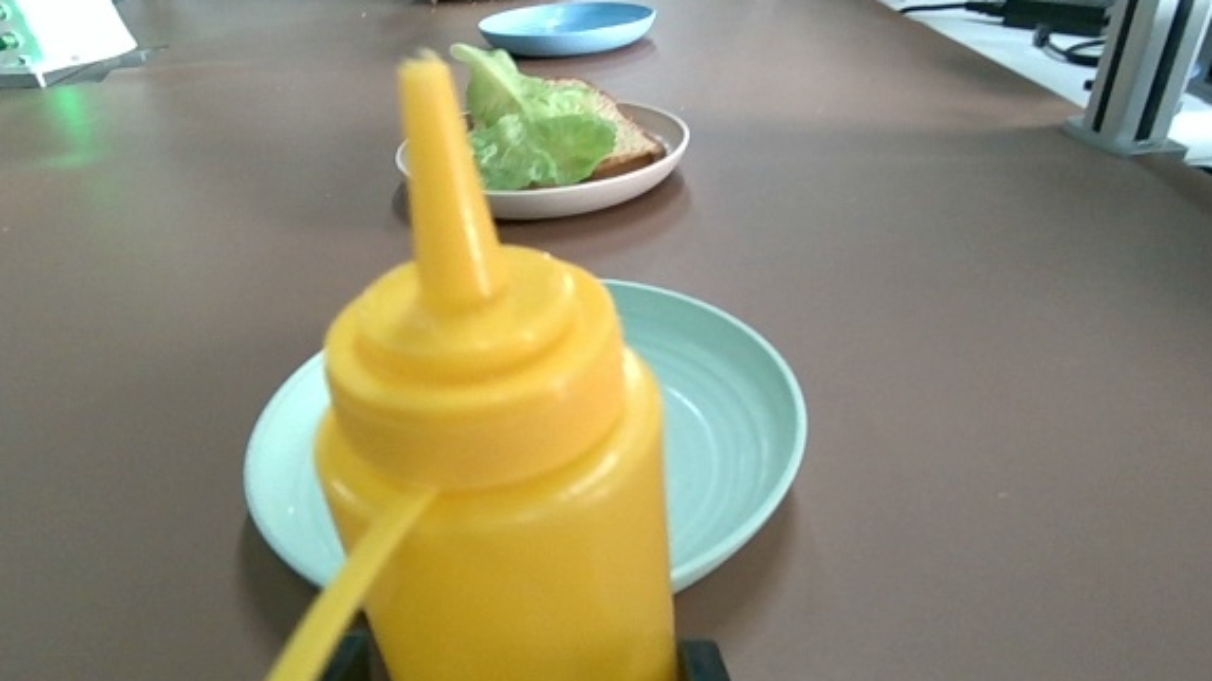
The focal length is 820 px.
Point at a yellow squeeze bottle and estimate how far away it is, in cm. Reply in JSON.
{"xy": [487, 383], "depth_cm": 8.8}
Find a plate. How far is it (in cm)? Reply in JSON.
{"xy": [728, 385], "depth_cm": 32.4}
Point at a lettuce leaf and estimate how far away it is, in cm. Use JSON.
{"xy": [540, 132], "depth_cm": 52.4}
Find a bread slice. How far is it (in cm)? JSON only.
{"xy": [639, 146], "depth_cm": 54.2}
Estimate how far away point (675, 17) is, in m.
1.013
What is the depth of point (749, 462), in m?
0.285
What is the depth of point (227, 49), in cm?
102.7
